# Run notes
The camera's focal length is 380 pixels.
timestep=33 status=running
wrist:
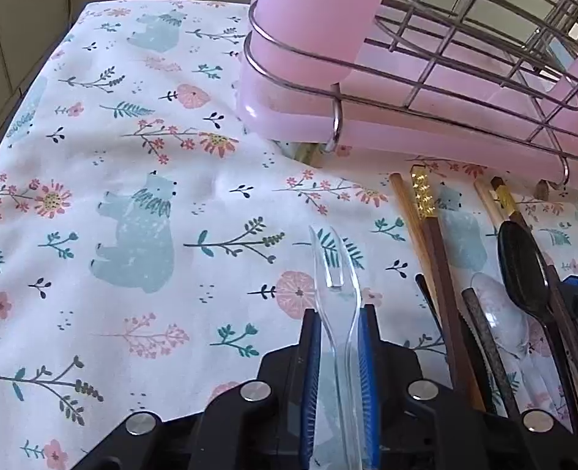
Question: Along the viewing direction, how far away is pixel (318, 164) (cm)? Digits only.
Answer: 20.3

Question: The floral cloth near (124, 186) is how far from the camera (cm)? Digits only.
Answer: 17.1

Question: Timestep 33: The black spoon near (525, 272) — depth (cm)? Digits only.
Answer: 16.3

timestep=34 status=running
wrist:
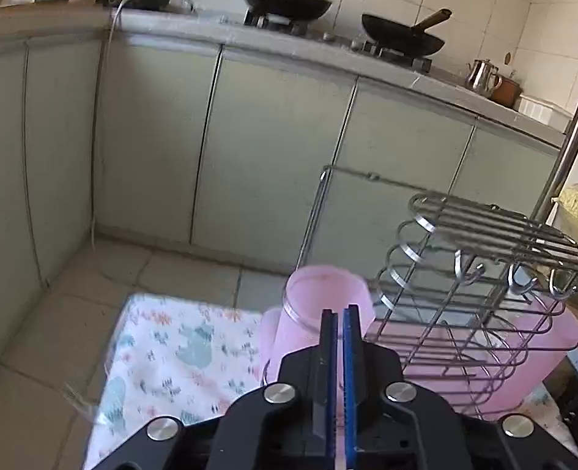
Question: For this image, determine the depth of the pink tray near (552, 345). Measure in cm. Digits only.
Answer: 24.9

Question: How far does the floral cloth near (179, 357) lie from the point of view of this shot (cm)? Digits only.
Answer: 35.1

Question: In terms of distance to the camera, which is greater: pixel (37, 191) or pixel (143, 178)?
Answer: pixel (143, 178)

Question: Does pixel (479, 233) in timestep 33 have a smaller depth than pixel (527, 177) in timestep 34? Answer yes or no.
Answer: Yes.

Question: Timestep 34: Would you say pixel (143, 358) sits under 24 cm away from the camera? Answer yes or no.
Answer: No.

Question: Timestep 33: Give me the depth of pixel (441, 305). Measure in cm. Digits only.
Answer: 15.9

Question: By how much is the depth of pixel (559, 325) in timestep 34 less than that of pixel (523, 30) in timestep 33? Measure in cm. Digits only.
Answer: 64.6

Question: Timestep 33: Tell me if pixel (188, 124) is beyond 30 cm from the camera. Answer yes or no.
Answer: No.

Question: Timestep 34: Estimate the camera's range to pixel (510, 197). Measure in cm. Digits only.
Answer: 112.1

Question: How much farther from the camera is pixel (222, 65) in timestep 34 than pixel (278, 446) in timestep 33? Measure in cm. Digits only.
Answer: 88.1

